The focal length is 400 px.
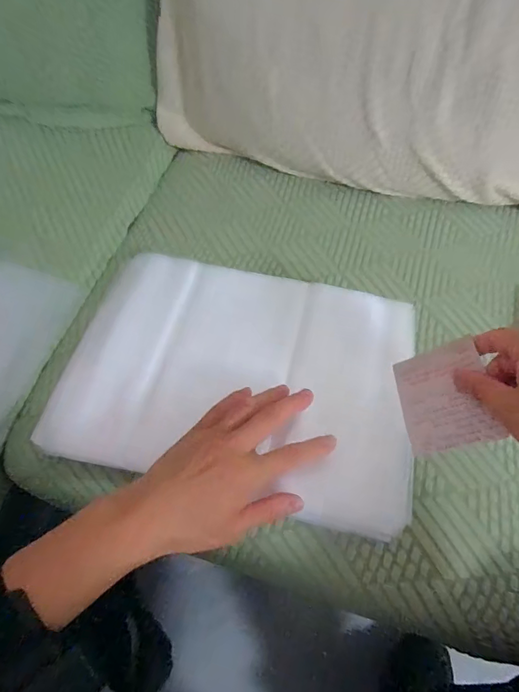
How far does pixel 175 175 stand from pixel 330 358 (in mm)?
385

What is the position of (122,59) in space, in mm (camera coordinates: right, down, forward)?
(-203, -425, 597)

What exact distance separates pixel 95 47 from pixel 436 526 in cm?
76.0

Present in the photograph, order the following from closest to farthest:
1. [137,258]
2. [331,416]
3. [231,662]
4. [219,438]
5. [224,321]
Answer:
[219,438]
[331,416]
[224,321]
[137,258]
[231,662]

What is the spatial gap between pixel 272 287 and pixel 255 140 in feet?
0.771

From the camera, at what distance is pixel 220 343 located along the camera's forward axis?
0.451m

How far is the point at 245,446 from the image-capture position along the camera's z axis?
331 millimetres

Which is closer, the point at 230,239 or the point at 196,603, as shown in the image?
the point at 230,239

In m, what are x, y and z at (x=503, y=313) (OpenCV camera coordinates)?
(0.288, -0.038, 0.474)

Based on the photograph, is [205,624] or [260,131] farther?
[205,624]

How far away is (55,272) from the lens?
0.512 metres

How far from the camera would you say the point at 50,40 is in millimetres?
591

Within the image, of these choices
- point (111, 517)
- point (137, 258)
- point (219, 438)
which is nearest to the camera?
point (111, 517)

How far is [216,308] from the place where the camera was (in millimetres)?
470

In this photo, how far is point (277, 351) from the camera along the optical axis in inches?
17.53

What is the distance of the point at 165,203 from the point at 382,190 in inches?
12.16

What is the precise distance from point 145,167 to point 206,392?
0.394 m

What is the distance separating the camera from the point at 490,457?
1.287 ft

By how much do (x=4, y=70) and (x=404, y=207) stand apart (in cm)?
63.0

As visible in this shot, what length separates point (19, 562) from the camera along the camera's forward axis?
273 millimetres

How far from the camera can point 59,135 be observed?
63.0 cm

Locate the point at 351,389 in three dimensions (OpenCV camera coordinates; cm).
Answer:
(9.7, 4.6, 42.4)

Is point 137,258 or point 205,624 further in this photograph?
point 205,624
